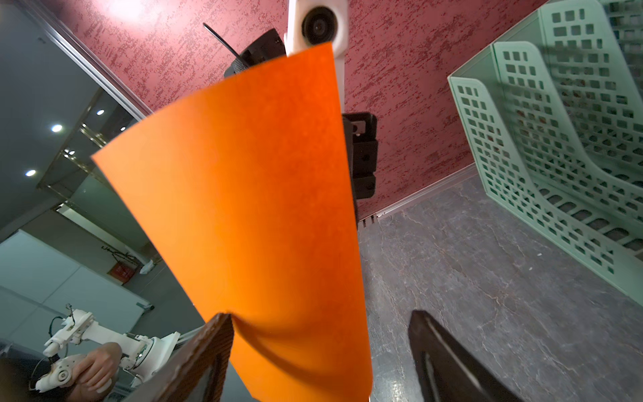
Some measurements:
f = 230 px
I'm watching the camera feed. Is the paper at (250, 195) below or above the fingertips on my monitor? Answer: The paper at (250, 195) appears above the fingertips in the camera image.
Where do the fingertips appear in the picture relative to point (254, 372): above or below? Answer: In the picture, the fingertips are above point (254, 372).
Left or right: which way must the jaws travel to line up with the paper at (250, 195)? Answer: Hmm, left.
